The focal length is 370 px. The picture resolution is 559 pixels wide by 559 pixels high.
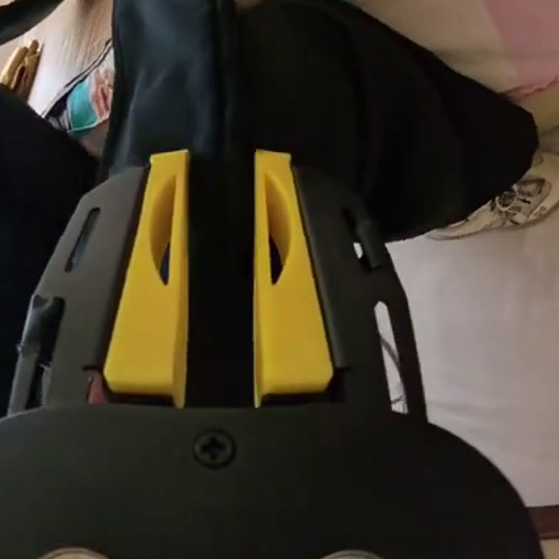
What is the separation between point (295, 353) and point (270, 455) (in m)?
0.02

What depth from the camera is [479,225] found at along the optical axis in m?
0.51

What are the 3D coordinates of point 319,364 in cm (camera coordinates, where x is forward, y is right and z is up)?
(7.2, 0.8, -1.6)

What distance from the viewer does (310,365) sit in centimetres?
7.2

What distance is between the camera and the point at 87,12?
37.5 cm

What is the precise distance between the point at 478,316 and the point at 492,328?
2.9cm

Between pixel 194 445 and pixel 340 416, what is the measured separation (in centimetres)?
2.3

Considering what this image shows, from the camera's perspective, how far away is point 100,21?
0.33 meters

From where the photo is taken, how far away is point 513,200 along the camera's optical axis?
1.512 feet

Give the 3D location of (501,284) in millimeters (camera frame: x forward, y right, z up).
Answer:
(507, 327, -25)

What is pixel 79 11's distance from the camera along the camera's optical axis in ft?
1.34

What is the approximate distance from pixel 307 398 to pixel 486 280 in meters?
0.55

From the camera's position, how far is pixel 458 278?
553 millimetres

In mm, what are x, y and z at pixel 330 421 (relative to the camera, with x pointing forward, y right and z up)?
(59, 8, -23)

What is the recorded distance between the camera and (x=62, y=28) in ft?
1.57

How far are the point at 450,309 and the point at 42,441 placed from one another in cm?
59.6

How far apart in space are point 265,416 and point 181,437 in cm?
1.3

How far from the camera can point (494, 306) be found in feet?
1.69
